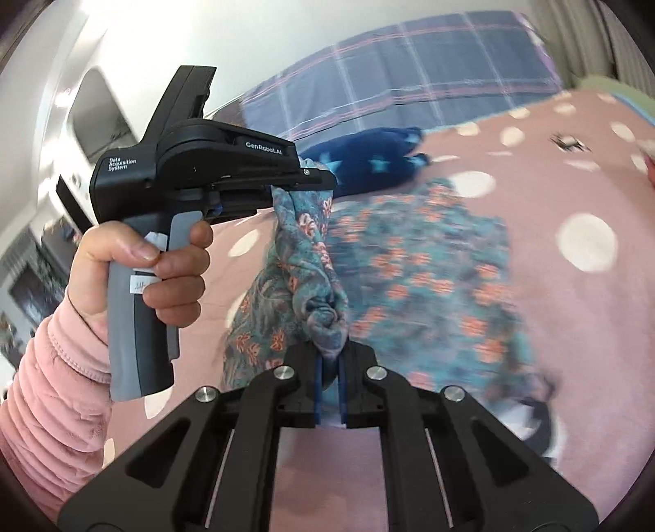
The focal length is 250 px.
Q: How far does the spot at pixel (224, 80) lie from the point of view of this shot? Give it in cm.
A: 105.5
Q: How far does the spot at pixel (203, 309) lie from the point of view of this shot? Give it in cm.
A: 34.7
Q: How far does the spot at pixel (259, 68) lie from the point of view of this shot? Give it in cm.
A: 99.6
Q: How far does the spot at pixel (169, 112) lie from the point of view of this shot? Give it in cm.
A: 9.7
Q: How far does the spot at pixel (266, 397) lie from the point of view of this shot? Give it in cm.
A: 6.6
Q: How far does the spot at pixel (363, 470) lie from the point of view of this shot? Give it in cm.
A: 12.1
